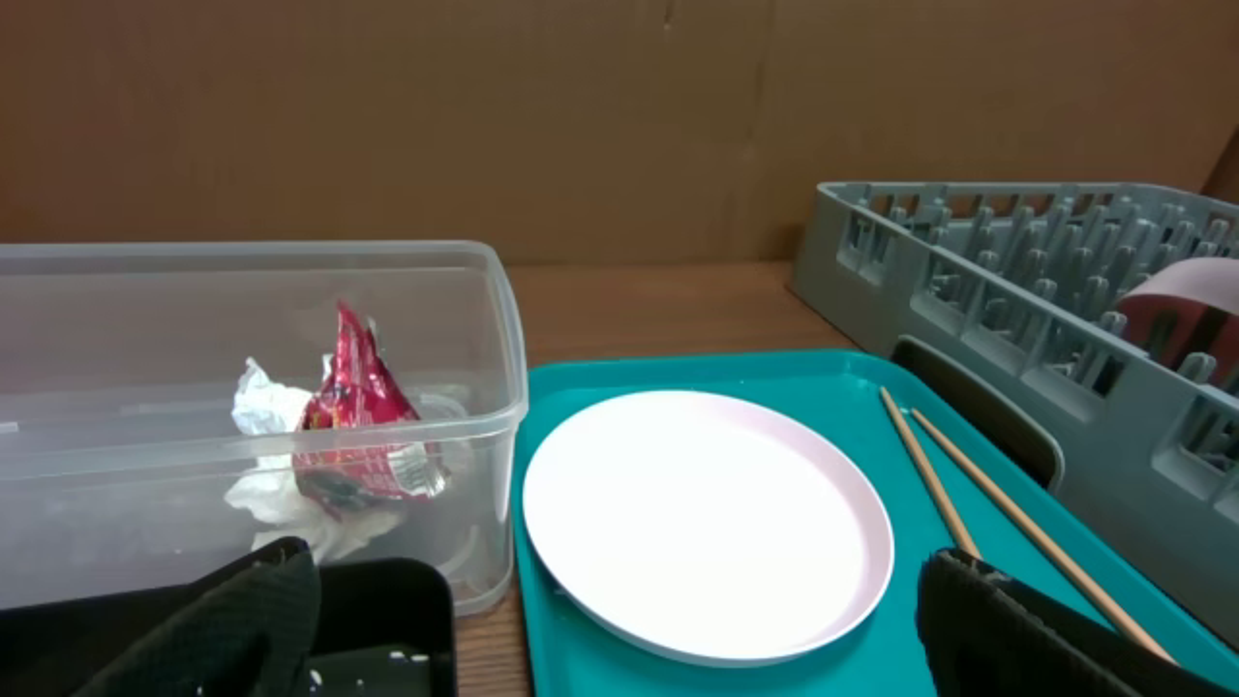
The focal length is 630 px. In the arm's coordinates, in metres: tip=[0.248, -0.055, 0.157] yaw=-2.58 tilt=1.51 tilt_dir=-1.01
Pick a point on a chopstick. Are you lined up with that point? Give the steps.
Chopstick: at (1042, 541)
Going straight down, the gripper lands: below the picture
Gap right in the picture ≈ 0.246 m
Gap up in the picture ≈ 0.179 m
Picture right, in the arm's axes = (cos(yaw), sin(yaw)) = (cos(-2.58), sin(-2.58)) = (-0.846, -0.533)
Picture up, in the arm's axes = (-sin(yaw), cos(yaw)) = (0.533, -0.846)
Move = gap right * picture right + gap up * picture up = 0.246 * (-0.846, -0.533) + 0.179 * (0.533, -0.846) = (-0.113, -0.283) m
Target = tip + move = (0.248, -0.055) + (-0.113, -0.283) = (0.135, -0.338) m
Distance to move = sqrt((-0.113)^2 + (-0.283)^2) = 0.305 m
Lined up (within 0.02 m)? 0.305 >= 0.02, so no
